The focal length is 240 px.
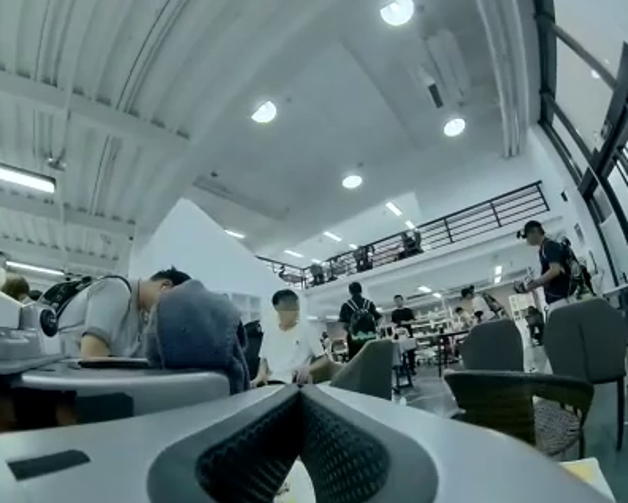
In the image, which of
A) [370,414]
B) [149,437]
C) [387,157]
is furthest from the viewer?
[387,157]

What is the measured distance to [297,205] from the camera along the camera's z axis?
6325 mm

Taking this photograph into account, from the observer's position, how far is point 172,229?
140.37 inches

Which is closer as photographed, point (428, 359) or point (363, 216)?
point (428, 359)

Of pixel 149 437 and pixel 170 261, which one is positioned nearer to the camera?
pixel 149 437

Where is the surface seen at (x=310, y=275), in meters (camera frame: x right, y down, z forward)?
(-0.117, 0.698, 7.020)

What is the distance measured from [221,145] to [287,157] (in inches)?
136.84

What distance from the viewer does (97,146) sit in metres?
1.67

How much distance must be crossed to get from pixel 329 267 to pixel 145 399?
6.89 meters

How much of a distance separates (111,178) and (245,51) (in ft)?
6.40

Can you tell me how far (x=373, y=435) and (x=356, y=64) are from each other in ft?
15.16

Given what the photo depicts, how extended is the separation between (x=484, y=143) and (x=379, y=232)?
3395mm

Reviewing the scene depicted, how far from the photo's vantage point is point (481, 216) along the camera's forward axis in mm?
4834

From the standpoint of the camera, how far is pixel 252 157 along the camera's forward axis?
4.87 m

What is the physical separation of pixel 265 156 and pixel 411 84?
3.15 m

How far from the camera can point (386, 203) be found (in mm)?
6194

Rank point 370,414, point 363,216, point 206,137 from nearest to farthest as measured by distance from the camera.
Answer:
point 370,414
point 206,137
point 363,216

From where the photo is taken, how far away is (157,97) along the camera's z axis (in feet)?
4.81

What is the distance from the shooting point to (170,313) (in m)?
0.11

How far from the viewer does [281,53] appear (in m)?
1.17

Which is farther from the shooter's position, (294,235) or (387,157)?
(294,235)

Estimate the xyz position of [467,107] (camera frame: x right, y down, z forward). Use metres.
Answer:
(3.057, -2.931, 4.035)

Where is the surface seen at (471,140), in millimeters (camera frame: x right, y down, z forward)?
(3691, -2651, 4882)
